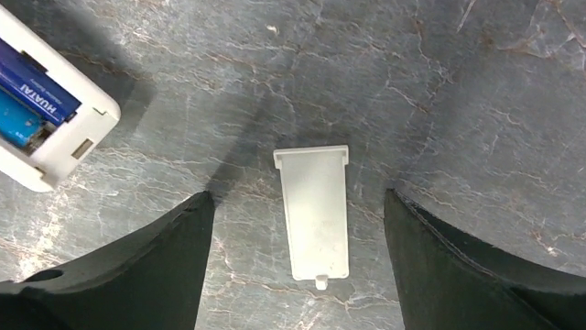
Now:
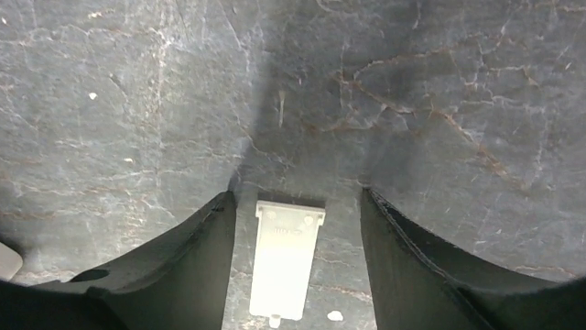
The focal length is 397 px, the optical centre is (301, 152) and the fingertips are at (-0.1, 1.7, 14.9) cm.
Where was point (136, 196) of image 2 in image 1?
[262, 76]
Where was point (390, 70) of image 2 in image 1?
out of view
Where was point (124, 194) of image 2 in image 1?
[247, 71]
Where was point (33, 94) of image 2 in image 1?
out of view
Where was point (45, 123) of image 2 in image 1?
out of view
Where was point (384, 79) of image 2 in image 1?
[585, 4]
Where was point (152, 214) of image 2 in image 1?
[270, 103]
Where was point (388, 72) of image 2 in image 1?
out of view
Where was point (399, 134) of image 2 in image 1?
[572, 72]
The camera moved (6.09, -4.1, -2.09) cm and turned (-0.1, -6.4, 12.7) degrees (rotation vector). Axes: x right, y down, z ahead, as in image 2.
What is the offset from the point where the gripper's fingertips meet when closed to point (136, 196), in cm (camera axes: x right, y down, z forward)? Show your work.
In image 1: (262, 76)
Lens distortion: small
Without the rotation = (262, 76) rotated by (0.1, 6.4, -12.7) degrees = (290, 81)
Parallax in x = 290 - 136 = 154 px
Pixels from centre = 290 - 301 = -11 px
Depth = (focal length * move right - pixels from centre * move ahead) / parallax = (397 * 6.09 - (-11) * (-2.09)) / 154 = (2417.73 - 22.99) / 154 = 2394.74 / 154 = 15.6 cm
Right of the camera = (x - centre x) * depth / focal length = (136 - 301) * 15.6 / 397 = -6.5 cm
Down from the camera = (y - centre y) * depth / focal length = (196 - 152) * 15.6 / 397 = 1.7 cm
From the fingertips = (right, down, depth) - fingertips = (-6.5, 1.7, 15.6) - (-0.1, 1.7, 14.9) = (-6.4, 0.0, 0.7) cm
Is that point where the fingertips would close? no
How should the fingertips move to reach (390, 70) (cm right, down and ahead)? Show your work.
In image 1: out of view, so can't triangulate
Estimated depth: about 13.0 cm
Right of the camera = (x - centre x) * depth / focal length = (390 - 301) * 13.0 / 397 = 2.9 cm
Down from the camera = (y - centre y) * depth / focal length = (70 - 152) * 13.0 / 397 = -2.7 cm
From the fingertips = (right, down, depth) - fingertips = (2.9, -2.7, 13.0) - (-0.1, 1.7, 14.9) = (3.0, -4.4, -1.9) cm
Is that point where the fingertips would close? no
